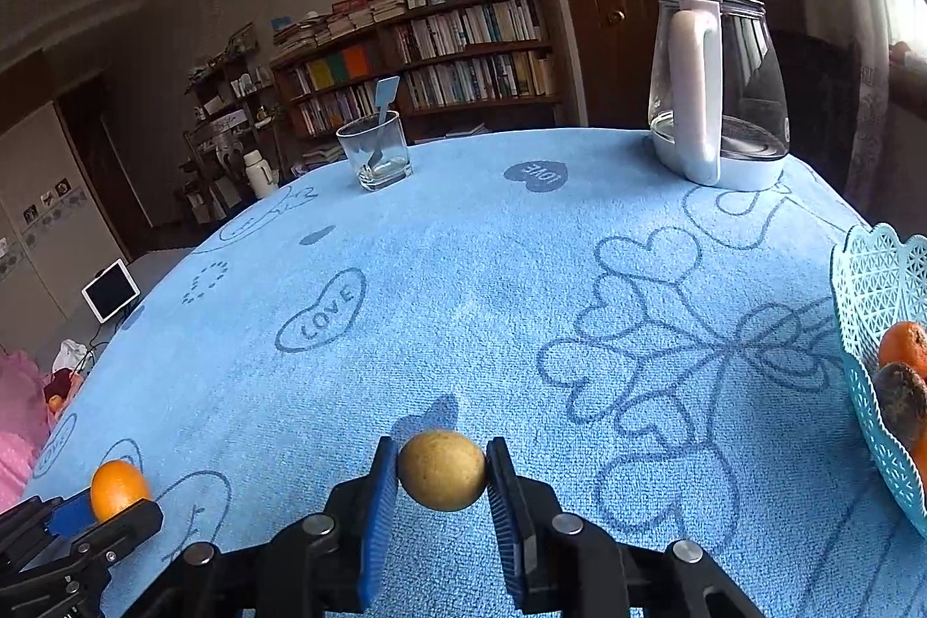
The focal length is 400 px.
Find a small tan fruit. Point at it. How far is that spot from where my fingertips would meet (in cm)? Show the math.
Where the fingertips would meet: pixel (441, 459), depth: about 12.9 cm
Small tan fruit: pixel (443, 469), depth: about 10.8 cm
Forward = object depth - fingertip depth = 10.8 - 12.9 = -2.1 cm
Right of the fingertips: about 0.0 cm
Down from the fingertips: about -0.3 cm
Distance = sqrt(forward^2 + right^2 + down^2) = sqrt((-2.1)^2 + 0.0^2 + (-0.3)^2) = 2.1 cm
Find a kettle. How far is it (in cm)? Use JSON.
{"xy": [718, 87], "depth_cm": 20.7}
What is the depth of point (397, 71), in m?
1.635
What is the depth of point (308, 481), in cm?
17.4
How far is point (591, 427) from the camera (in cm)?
15.8
